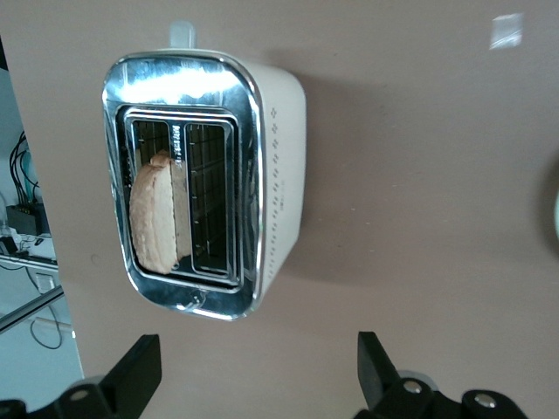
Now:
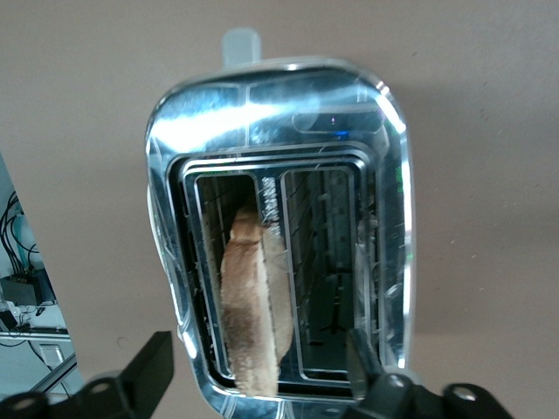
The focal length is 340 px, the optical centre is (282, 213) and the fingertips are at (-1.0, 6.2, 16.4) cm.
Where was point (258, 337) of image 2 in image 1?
[150, 223]
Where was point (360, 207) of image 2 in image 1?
[230, 152]
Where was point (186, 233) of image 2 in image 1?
[126, 158]
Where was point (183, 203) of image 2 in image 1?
[124, 137]
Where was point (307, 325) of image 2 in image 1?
[206, 239]
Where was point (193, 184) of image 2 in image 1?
[130, 124]
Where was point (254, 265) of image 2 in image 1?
[154, 178]
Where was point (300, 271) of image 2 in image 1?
[203, 198]
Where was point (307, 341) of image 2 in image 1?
[208, 252]
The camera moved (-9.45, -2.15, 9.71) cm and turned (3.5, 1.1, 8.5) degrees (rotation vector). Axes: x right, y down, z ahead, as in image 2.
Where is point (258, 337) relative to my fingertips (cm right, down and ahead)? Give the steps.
Match in image 1: (150, 223)
Lens distortion: small
Without the rotation = (150, 223) rotated by (-3.5, -1.1, -8.5) degrees = (146, 264)
Shift in x = 146 - 258 = -112 px
Pixels from centre = 146 - 282 = -136 px
Depth = (focal length × move right - pixels from centre × move ahead) / shift = (340 × (-9.45) - (-136) × 9.71) / (-112) = (-3213 - (-1320.56)) / (-112) = -1892.44 / (-112) = 16.9 cm
Right of the camera = (x - centre x) × depth / focal length = (258 - 282) × 16.9 / 340 = -1.2 cm
Down from the camera = (y - centre y) × depth / focal length = (337 - 213) × 16.9 / 340 = 6.2 cm
Offset = (right, down, depth) - fingertips = (-1.2, 6.2, 16.9) - (-1.0, 6.2, 16.4) = (-0.2, 0.0, 0.5) cm
If I closed now, would that point be between the fingertips? yes
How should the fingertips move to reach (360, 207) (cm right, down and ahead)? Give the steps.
Match in image 1: (230, 152)
Lens distortion: small
Without the rotation = (230, 152) rotated by (-3.5, -1.1, -8.5) degrees = (217, 182)
Shift in x = 217 - 360 = -143 px
Pixels from centre = 217 - 282 = -65 px
Depth = (focal length × move right - pixels from centre × move ahead) / shift = (340 × (-9.45) - (-65) × 9.71) / (-143) = (-3213 - (-631.15)) / (-143) = -2581.85 / (-143) = 18.1 cm
Right of the camera = (x - centre x) × depth / focal length = (360 - 282) × 18.1 / 340 = 4.2 cm
Down from the camera = (y - centre y) × depth / focal length = (207 - 213) × 18.1 / 340 = -0.3 cm
Offset = (right, down, depth) - fingertips = (4.2, -0.3, 18.1) - (-1.0, 6.2, 16.4) = (5.2, -6.5, 1.7) cm
If I closed now, would that point be between the fingertips? no
